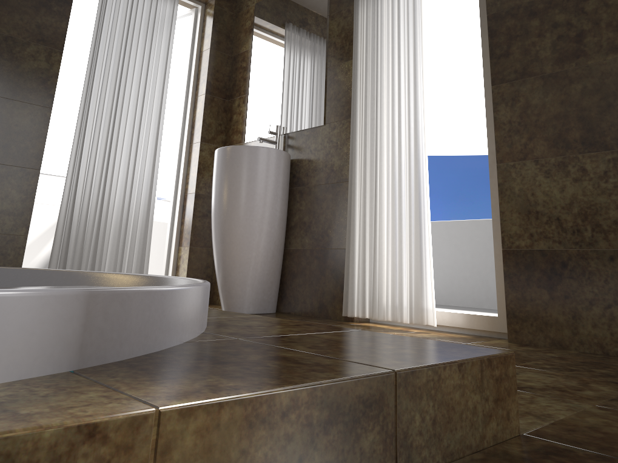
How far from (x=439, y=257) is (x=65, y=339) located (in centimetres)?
505

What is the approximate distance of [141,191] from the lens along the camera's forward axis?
327cm

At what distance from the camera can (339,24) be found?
301cm

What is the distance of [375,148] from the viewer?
8.91ft

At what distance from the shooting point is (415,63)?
2541 millimetres

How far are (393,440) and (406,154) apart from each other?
6.55 feet

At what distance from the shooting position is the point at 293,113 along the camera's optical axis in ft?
10.6

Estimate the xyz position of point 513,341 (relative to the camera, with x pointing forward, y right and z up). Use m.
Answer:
(2.20, 0.80, -0.41)

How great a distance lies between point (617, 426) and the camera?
102 centimetres

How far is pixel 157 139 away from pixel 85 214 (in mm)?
650

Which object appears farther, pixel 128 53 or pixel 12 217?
pixel 128 53

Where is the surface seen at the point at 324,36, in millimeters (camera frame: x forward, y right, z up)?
(3083, 99, 1192)

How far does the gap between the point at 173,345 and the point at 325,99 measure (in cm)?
241

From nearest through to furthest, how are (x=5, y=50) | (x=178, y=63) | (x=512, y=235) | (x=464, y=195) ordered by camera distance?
(x=512, y=235) → (x=5, y=50) → (x=178, y=63) → (x=464, y=195)

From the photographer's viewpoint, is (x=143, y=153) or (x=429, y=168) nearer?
(x=143, y=153)

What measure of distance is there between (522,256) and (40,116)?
258 cm

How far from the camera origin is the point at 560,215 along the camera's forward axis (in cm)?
207

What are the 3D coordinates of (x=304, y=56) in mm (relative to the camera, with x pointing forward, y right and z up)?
(3208, -31, 1103)

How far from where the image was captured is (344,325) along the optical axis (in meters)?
2.64

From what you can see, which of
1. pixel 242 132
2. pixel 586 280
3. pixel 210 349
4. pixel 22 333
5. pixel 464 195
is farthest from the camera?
pixel 464 195

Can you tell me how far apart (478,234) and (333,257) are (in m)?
2.65

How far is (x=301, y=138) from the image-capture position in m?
3.18
